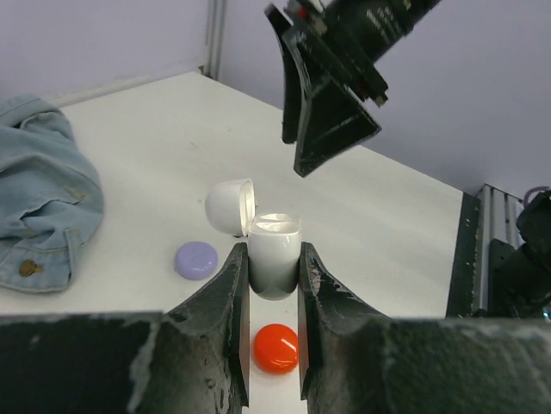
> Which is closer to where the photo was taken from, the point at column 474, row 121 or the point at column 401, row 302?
the point at column 401, row 302
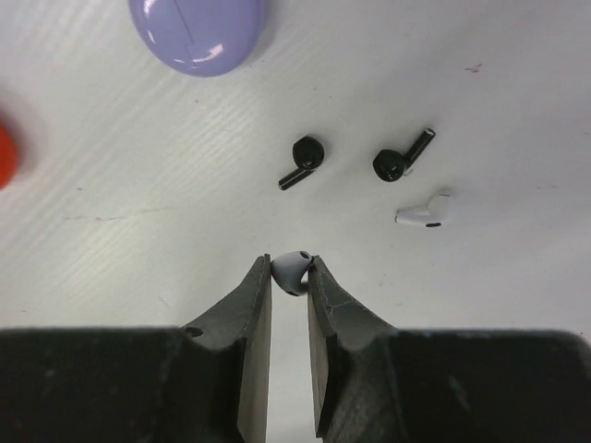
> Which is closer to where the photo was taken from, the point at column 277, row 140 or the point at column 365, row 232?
the point at column 277, row 140
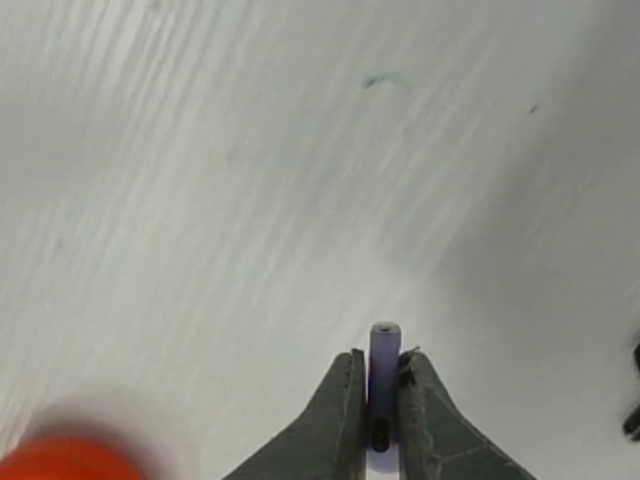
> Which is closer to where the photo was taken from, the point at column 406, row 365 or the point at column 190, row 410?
the point at column 406, row 365
